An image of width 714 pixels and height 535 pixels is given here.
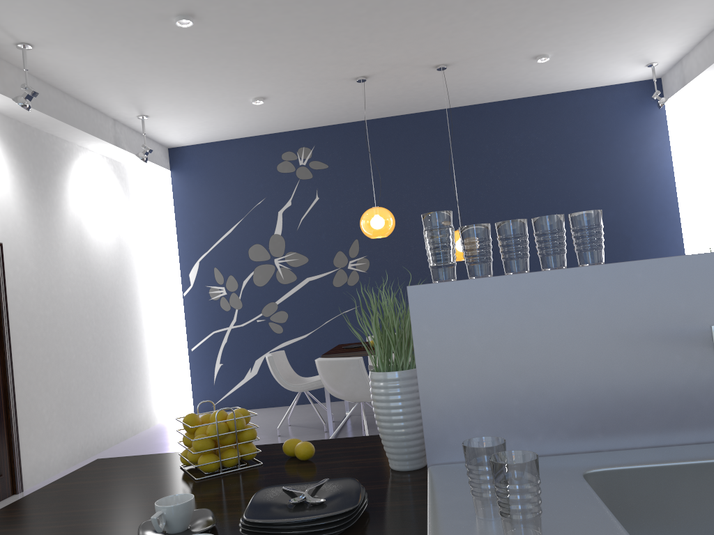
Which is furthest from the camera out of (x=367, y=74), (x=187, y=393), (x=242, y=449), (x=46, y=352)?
(x=187, y=393)

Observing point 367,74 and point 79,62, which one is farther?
point 367,74

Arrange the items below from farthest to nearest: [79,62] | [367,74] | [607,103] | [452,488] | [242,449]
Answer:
1. [607,103]
2. [367,74]
3. [79,62]
4. [242,449]
5. [452,488]

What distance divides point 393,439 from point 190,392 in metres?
7.31

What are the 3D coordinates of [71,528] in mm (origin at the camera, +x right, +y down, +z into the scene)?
(-626, 572, 1355)

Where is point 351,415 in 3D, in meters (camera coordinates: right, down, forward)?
(-0.06, 1.62, 6.76)

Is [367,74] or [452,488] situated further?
[367,74]

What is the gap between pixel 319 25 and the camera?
500cm

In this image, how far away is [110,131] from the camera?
6641 mm

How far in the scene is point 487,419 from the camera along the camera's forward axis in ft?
4.37

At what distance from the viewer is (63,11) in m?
4.33

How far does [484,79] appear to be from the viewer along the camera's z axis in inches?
268

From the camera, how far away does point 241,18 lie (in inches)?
186

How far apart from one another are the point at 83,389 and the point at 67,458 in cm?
68

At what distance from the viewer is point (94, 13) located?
4.41m

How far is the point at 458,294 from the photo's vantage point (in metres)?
1.35

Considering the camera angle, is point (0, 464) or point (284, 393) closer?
point (0, 464)

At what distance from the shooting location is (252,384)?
311 inches

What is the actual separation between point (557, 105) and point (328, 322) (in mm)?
3905

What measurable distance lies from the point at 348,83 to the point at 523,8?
200 cm

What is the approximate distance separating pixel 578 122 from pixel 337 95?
3.02 meters

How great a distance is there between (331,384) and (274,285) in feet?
9.87

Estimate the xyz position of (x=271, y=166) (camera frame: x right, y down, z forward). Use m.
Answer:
(-1.10, -1.31, 7.97)
